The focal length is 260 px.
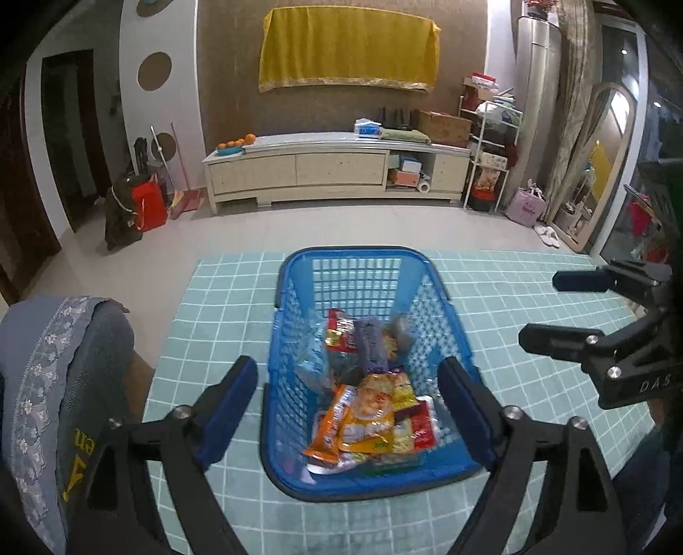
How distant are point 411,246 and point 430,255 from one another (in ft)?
2.649

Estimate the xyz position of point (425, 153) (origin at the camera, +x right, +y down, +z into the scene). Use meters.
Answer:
(0.522, -0.858, 1.493)

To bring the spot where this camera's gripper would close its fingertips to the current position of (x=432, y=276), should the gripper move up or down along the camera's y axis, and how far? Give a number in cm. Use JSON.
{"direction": "up", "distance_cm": 4.5}

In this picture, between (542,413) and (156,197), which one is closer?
(542,413)

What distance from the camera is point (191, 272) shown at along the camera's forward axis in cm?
112.1

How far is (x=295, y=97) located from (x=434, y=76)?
0.944 metres

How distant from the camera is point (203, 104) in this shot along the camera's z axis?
1.273m

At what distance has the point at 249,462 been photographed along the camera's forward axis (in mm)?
235

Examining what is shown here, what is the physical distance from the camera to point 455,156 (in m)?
1.442

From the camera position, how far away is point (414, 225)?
1452 millimetres

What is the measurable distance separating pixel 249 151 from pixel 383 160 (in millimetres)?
795

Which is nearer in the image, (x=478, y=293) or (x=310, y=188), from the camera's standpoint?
(x=478, y=293)

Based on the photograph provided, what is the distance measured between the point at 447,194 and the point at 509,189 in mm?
513

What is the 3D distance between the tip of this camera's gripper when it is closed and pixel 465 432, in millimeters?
72

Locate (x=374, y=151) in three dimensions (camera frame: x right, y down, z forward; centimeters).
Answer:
(16.9, -78.5, 139.1)

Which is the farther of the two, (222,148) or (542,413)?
(222,148)

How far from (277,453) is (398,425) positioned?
0.147 meters

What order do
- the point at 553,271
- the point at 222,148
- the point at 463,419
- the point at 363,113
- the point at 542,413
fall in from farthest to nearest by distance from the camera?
the point at 363,113
the point at 222,148
the point at 553,271
the point at 542,413
the point at 463,419

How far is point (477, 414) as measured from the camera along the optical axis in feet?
0.235

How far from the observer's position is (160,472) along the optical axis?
0.198 meters

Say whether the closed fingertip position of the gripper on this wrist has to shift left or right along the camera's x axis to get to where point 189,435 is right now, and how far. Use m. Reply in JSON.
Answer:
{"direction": "left", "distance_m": 0.049}

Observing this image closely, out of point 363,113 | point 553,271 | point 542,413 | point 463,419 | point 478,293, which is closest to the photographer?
point 463,419

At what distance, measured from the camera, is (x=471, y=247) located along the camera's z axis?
133.2 centimetres

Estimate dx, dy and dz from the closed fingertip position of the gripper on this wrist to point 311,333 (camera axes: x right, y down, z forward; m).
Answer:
(-0.037, 0.019, 0.159)

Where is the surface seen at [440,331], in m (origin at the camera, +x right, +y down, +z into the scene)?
(0.101, 0.049, 0.263)

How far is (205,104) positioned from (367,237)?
1.452m

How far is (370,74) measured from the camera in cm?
125.0
